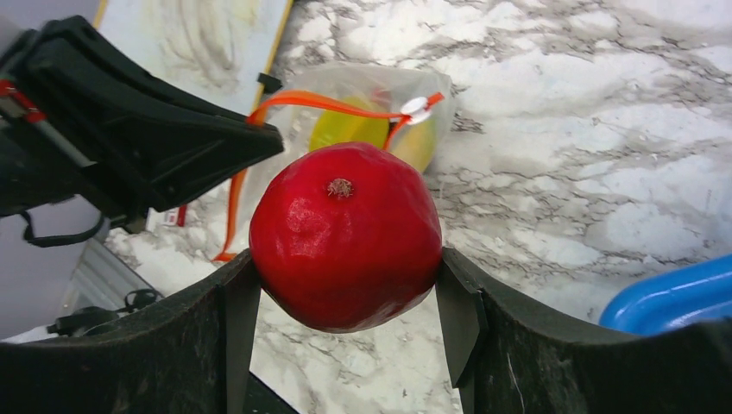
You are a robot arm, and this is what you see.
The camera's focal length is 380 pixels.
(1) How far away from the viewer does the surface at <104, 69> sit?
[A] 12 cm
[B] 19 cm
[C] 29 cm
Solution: [B] 19 cm
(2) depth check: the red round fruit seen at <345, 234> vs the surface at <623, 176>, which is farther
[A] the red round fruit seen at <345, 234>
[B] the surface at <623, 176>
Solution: [B] the surface at <623, 176>
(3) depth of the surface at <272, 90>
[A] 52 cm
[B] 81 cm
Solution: [A] 52 cm
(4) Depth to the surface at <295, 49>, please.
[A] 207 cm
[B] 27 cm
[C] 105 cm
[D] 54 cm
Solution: [D] 54 cm
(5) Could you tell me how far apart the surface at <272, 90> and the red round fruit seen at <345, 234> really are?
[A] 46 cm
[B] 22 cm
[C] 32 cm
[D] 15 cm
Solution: [A] 46 cm
